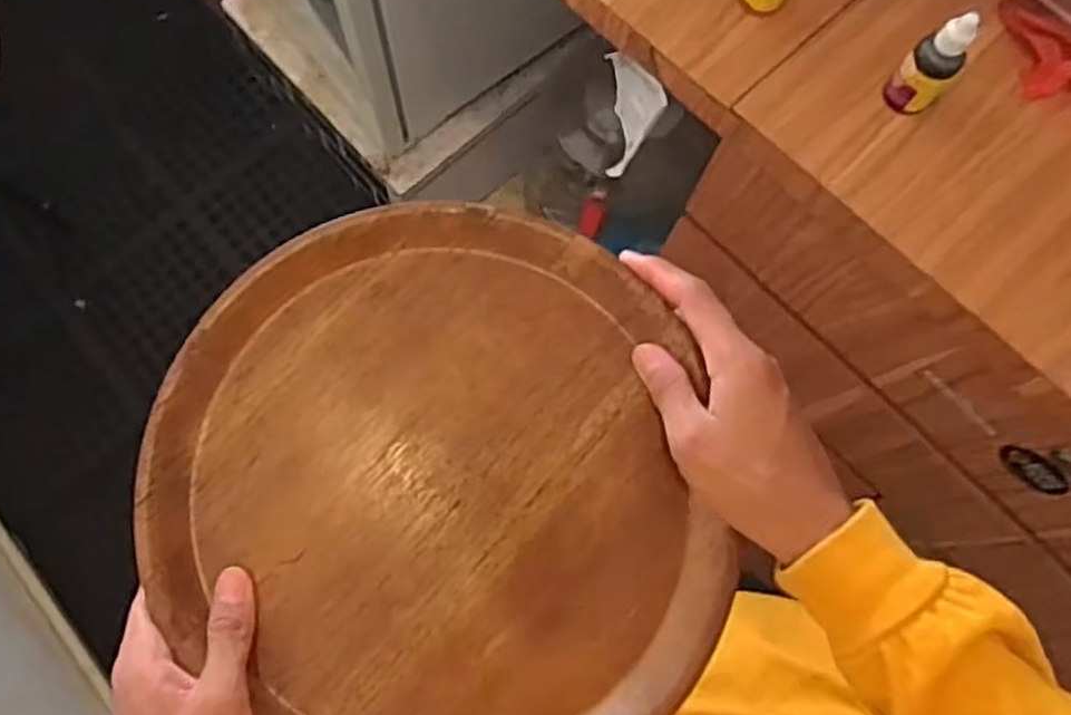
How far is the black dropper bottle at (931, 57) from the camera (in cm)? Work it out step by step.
Edges: (978, 14), (892, 110)
Actual span: about 8.2 cm
Apparent span = sqrt((978 - 892)^2 + (110 - 14)^2) = 129 px
Focal length: about 830 px
Depth = focal length * actual span / apparent span = 830 * 8.2 / 129 = 52.8 cm
